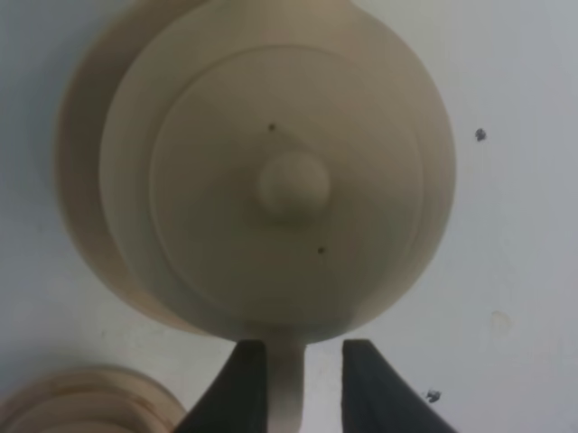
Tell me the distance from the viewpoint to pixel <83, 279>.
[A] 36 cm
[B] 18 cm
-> [B]
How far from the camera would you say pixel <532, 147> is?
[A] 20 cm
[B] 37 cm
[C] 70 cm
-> [A]
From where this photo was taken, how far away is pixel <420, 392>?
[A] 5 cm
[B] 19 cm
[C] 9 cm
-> [C]
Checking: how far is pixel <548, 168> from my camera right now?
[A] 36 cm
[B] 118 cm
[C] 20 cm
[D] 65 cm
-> [C]
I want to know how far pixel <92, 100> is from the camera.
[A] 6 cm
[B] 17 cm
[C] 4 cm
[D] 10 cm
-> [B]
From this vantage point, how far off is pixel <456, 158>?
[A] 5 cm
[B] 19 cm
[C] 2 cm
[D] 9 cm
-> [B]
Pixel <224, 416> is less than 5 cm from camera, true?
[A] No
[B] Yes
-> [A]
